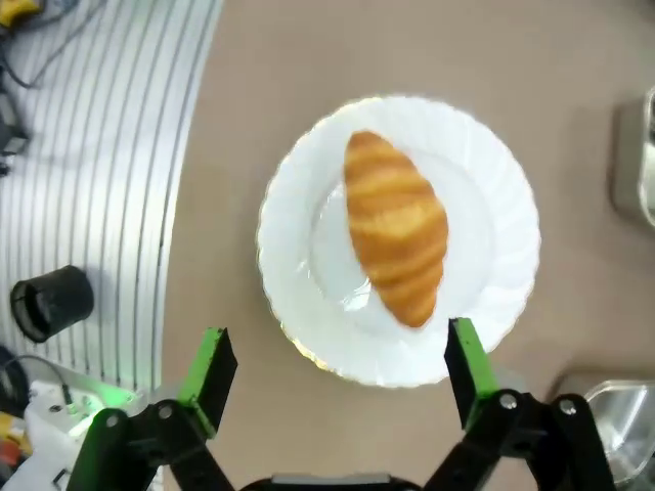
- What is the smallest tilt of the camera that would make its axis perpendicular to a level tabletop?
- 7 degrees
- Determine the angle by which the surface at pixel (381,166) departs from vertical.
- 72 degrees
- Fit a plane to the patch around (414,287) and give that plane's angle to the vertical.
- 69 degrees
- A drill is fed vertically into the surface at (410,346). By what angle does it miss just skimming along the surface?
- 82 degrees
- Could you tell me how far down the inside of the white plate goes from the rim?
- 1.0 cm
